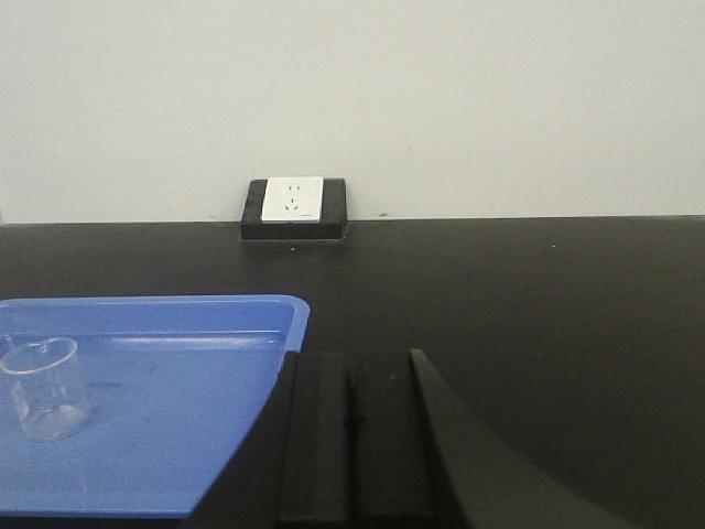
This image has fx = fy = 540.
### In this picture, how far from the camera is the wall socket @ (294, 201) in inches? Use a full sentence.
In camera coordinates, the wall socket @ (294, 201) has a depth of 31.5 in.

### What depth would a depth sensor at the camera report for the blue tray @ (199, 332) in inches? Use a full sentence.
From where the picture was taken, the blue tray @ (199, 332) is about 20.6 in away.

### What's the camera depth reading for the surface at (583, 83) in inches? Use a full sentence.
From where the picture was taken, the surface at (583, 83) is about 30.3 in away.

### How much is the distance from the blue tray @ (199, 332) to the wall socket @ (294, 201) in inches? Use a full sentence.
The vector from the blue tray @ (199, 332) to the wall socket @ (294, 201) has a length of 12.6 in.

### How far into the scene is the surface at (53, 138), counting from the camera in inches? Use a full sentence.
From the lens, the surface at (53, 138) is about 33.7 in away.

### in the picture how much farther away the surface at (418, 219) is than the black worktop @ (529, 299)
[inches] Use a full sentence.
Depth-wise, the surface at (418, 219) exceeds the black worktop @ (529, 299) by 10.9 in.

